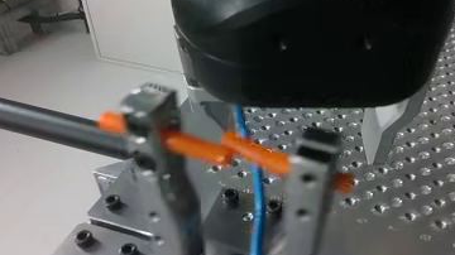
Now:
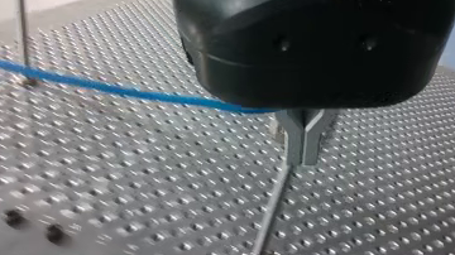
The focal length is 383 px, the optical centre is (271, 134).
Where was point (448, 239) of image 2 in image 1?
out of view
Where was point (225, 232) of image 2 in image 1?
out of view
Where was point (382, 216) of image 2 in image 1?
out of view
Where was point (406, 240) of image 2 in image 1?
out of view
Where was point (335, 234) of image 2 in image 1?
out of view
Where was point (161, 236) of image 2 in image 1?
out of view
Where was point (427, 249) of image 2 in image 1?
out of view
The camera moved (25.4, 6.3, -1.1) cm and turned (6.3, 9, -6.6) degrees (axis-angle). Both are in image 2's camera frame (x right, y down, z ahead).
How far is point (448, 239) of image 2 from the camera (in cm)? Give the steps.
In image 1: out of view, so can't triangulate
Depth by eye: about 34.0 cm
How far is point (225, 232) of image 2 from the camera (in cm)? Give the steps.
In image 1: out of view, so can't triangulate
Depth by eye: about 28.5 cm
